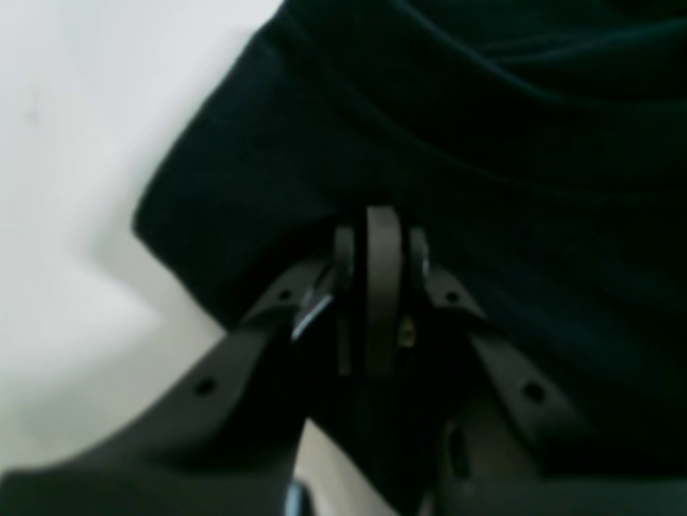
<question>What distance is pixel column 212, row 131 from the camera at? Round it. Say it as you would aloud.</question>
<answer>five inches</answer>
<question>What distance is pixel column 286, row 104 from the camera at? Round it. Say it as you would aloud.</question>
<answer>five inches</answer>
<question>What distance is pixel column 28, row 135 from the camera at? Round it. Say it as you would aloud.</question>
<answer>six inches</answer>
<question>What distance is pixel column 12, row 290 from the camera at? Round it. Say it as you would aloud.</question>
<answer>six inches</answer>
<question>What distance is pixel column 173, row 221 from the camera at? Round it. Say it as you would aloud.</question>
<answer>five inches</answer>
